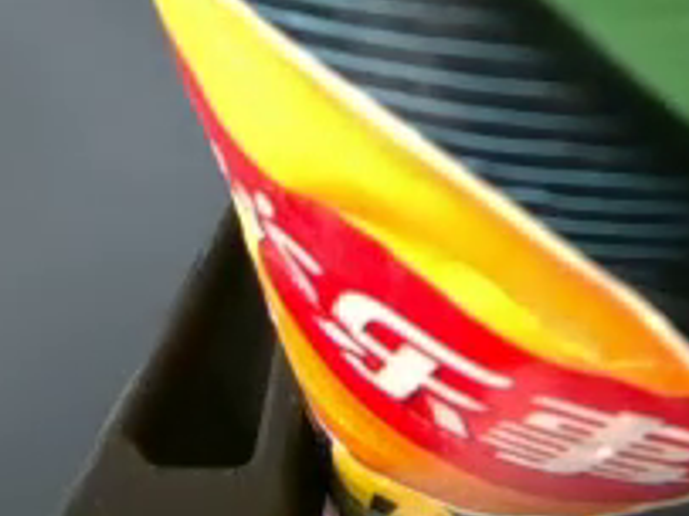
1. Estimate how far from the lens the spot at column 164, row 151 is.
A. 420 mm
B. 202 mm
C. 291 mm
C. 291 mm
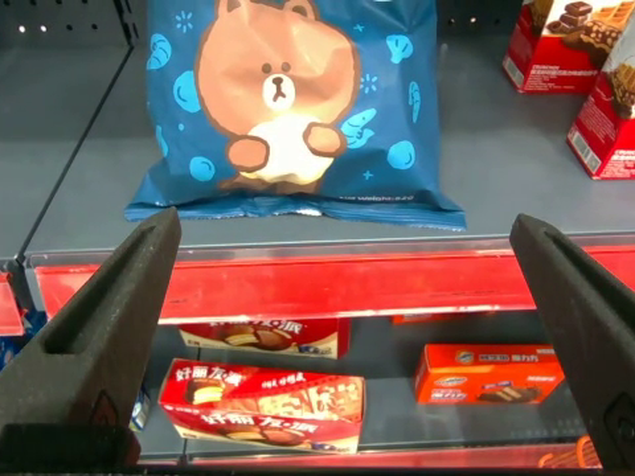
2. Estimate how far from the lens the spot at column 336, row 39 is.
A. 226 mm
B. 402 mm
A. 226 mm
